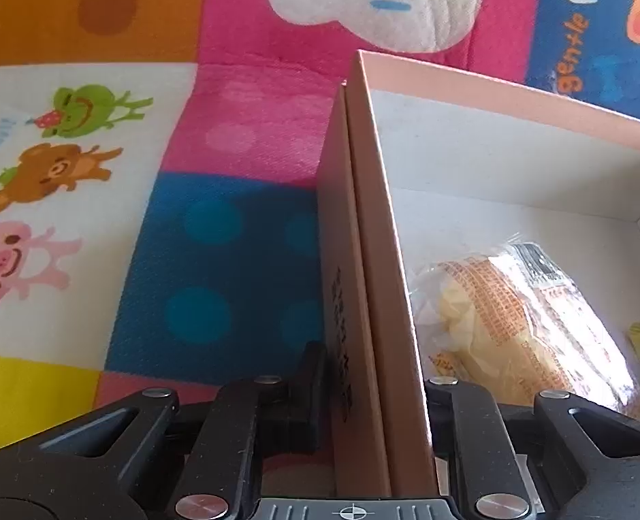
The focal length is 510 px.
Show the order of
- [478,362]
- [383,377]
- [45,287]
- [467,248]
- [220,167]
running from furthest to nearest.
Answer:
[220,167], [467,248], [45,287], [478,362], [383,377]

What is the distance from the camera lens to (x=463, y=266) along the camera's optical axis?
160 millimetres

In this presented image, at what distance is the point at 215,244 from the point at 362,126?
0.08 m

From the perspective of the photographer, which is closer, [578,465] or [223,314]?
[578,465]

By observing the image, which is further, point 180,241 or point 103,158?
point 103,158

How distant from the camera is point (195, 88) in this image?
266 millimetres

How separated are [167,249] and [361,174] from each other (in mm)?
89

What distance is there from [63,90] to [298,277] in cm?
18.9

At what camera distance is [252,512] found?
62mm

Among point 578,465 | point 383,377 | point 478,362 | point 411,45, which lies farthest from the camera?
point 411,45

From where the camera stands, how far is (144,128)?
24.2 cm

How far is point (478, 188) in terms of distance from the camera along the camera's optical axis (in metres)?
0.22

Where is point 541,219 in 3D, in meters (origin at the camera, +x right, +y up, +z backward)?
(0.101, 0.018, -0.219)

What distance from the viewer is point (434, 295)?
0.16m

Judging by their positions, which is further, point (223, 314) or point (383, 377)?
point (223, 314)

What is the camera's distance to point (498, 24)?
0.896ft

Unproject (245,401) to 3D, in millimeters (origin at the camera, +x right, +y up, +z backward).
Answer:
(-14, -26, -90)

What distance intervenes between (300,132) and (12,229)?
143mm

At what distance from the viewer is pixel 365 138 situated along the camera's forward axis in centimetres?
14.2

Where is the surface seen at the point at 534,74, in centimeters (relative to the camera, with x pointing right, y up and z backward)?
(13.4, 11.6, -28.7)

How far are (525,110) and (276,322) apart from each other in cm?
12.8

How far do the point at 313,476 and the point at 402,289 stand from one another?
63mm

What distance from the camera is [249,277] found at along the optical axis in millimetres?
188
